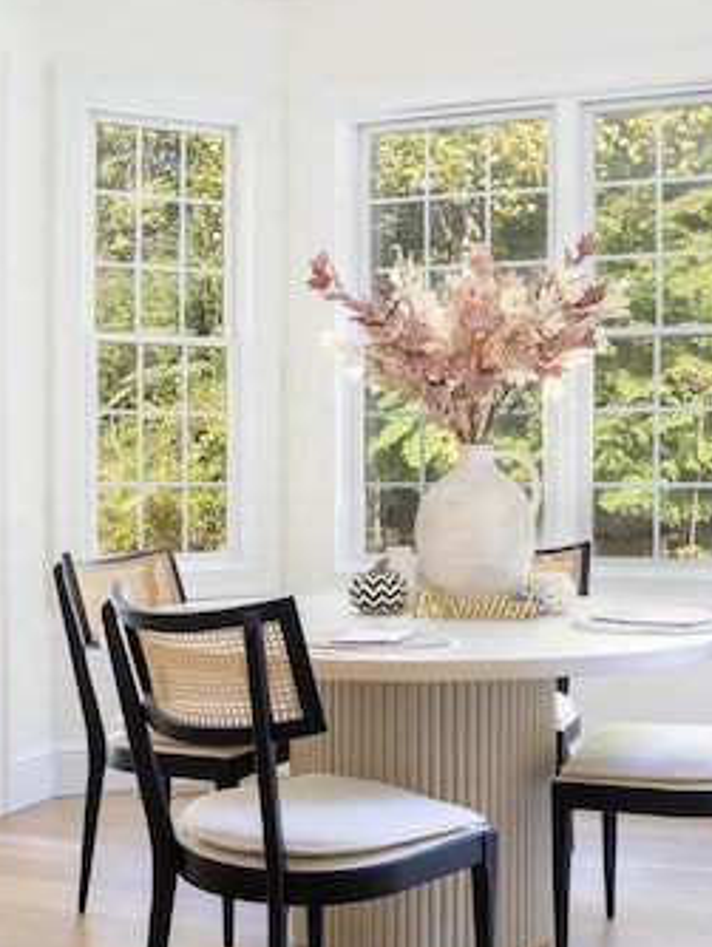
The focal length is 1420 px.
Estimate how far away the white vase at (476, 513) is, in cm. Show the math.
Edges: (475, 444), (475, 599)
Actual span ≈ 36.3 cm
Apparent span = 599 − 444 = 155 px
Distance = focal length × actual span ÷ apparent span = 1420 × 36.3 ÷ 155 = 332.6 cm
